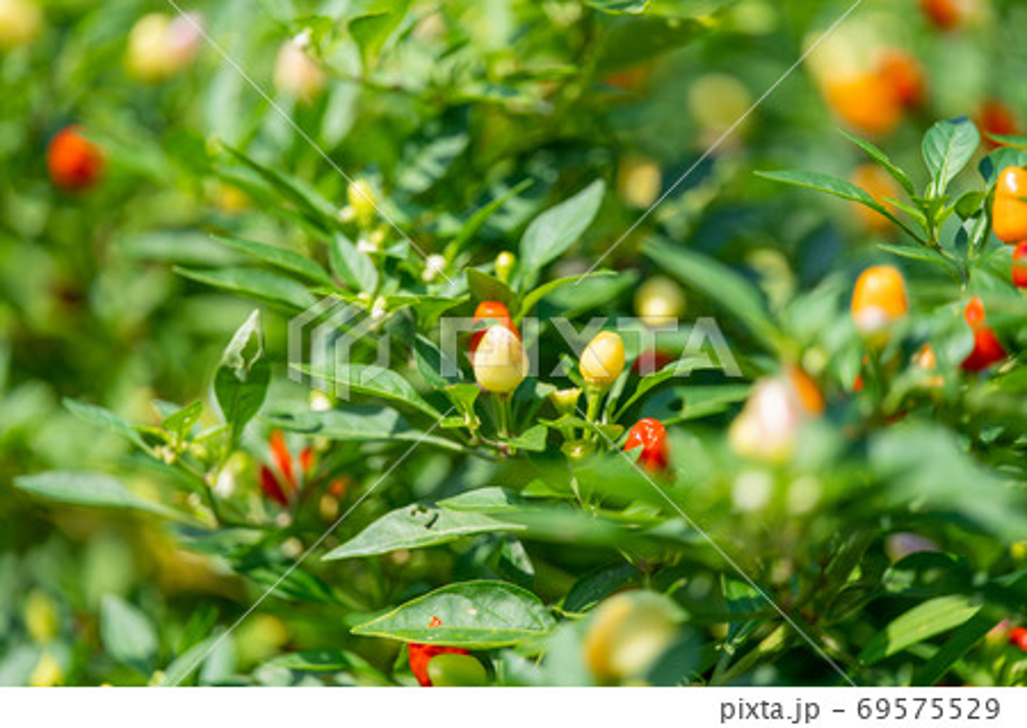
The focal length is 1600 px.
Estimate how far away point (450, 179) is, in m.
0.526
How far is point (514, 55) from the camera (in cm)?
53.5
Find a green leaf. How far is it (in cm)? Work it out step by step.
Location: (466, 617)
Edges: (354, 628), (551, 615)
Apparent size = √((551 - 354)² + (628 - 615)²) = 197 px
True size ≈ 5.0 cm
Depth = focal length × true size / apparent size = 1600 × 5.0 / 197 = 40.6 cm
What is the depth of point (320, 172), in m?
0.544
